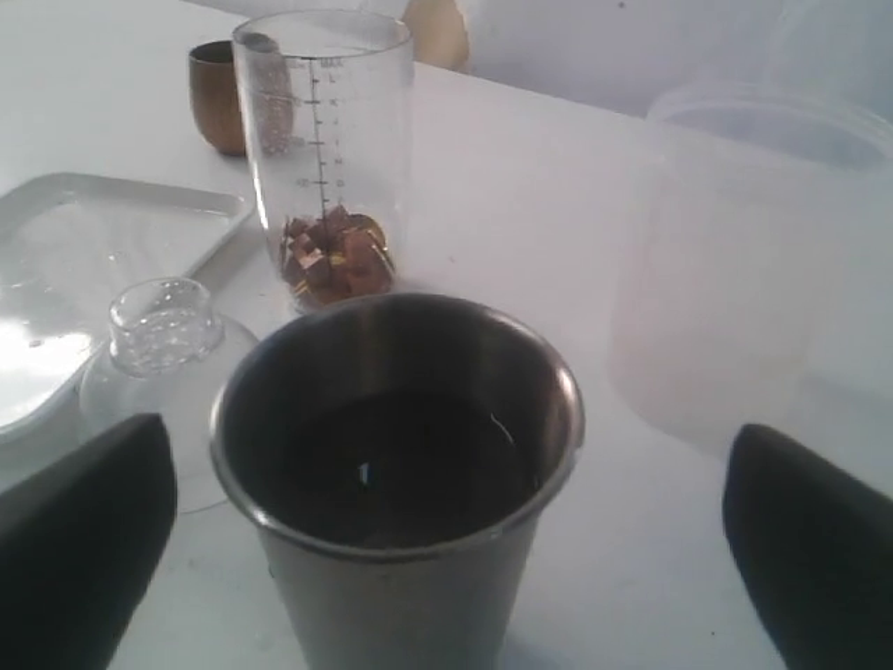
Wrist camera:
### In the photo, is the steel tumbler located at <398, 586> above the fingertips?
no

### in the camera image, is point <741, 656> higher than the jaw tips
no

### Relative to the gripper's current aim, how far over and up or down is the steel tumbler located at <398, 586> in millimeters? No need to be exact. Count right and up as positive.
[-11, -34]

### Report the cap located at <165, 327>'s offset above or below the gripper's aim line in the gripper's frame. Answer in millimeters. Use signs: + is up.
-39

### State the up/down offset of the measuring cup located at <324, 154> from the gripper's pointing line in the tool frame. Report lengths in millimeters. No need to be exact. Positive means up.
26

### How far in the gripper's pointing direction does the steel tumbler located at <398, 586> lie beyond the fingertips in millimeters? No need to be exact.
16

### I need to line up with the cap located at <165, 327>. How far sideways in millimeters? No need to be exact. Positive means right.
-120

